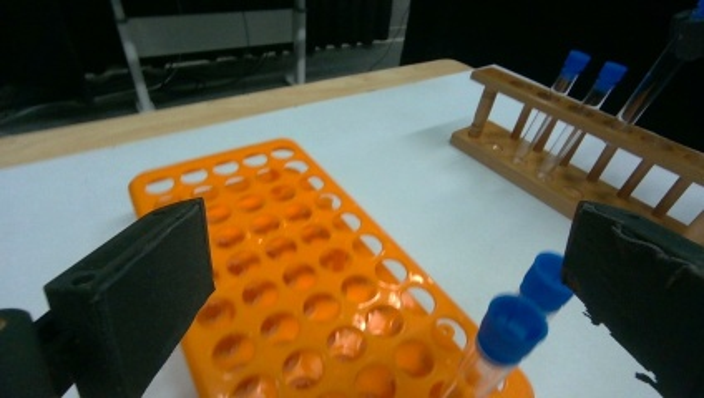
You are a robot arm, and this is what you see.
the wooden rack at column 573, row 178 ↔ the orange rack at column 274, row 241 distance: 30.7 cm
pixel column 166, row 77 / pixel column 500, row 304 distance: 213.3 cm
point-to-point distance pixel column 264, row 72–pixel column 434, row 370: 216.1 cm
closest between pixel column 469, row 101 and the wooden rack at column 573, row 178: the wooden rack at column 573, row 178
pixel column 469, row 101 distance from pixel column 15, row 226: 50.5 cm
nearer of the orange rack at column 274, row 241 and pixel column 500, row 304: pixel column 500, row 304
lens-to-pixel column 264, row 72 distance: 208.6 cm
measured depth of pixel column 434, row 370: 16.1 cm
